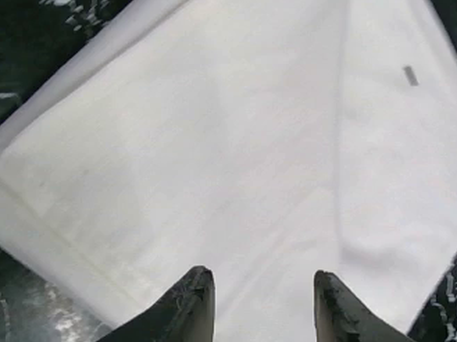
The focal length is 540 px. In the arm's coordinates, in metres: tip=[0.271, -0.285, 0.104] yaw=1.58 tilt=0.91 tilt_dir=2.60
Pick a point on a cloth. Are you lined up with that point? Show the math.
Cloth: at (270, 124)
Going straight down, the gripper lands at: (146, 236)
Gap right in the picture ≈ 0.061 m
Gap up in the picture ≈ 0.047 m
Picture right, in the arm's axes = (cos(yaw), sin(yaw)) = (cos(1.58), sin(1.58)) = (-0.009, 1.000)
Picture up, in the arm's axes = (-sin(yaw), cos(yaw)) = (-1.000, -0.009)
Move = gap right × picture right + gap up × picture up = 0.061 × (-0.009, 1.000) + 0.047 × (-1.000, -0.009) = (-0.048, 0.061) m
New position = tip + move = (0.271, -0.285) + (-0.048, 0.061) = (0.223, -0.224) m
Length of the move = √((-0.048)² + 0.061²) = 0.078 m
Lined up (within 0.02 m)? 0.078 ≥ 0.02, so no
